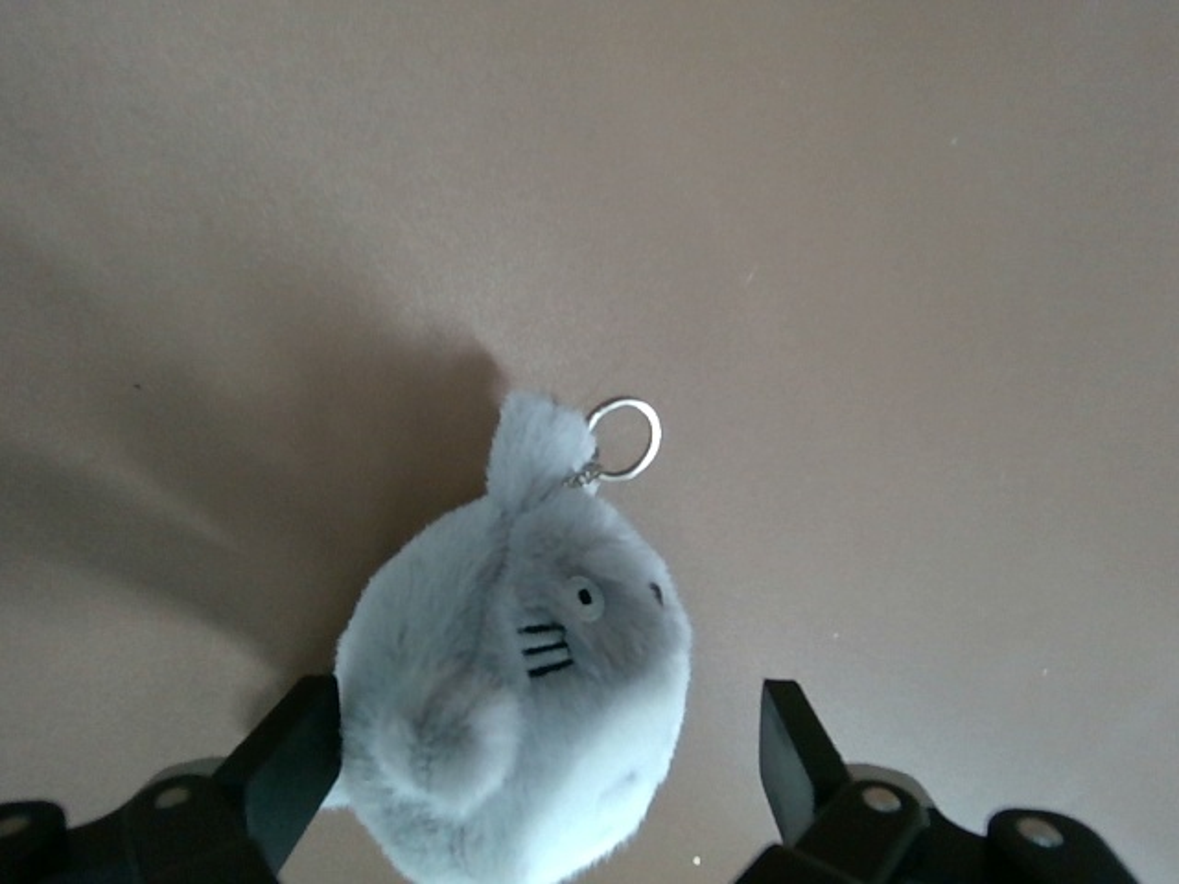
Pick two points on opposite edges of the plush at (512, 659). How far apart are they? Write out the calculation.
Physical size ≈ 7.6 cm
Edges: (385, 564), (665, 774)
Apparent size = √((665 − 385)² + (774 − 564)²) = 350 px
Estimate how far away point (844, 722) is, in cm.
30.0
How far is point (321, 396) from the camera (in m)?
0.161
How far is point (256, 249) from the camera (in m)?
0.145
